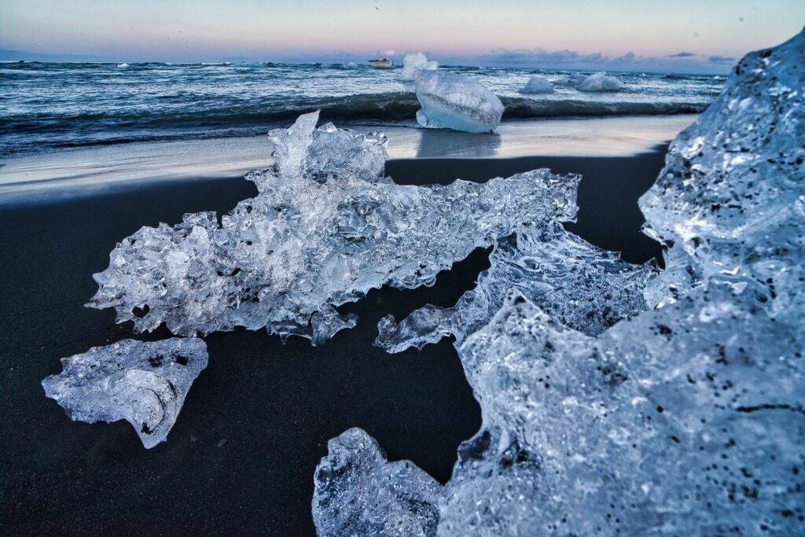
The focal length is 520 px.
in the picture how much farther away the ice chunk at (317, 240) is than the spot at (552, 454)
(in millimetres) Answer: 534
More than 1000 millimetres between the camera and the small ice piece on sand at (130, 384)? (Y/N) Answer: N
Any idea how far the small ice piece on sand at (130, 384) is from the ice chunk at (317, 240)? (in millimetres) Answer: 453
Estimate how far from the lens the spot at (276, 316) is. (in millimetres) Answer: 1022
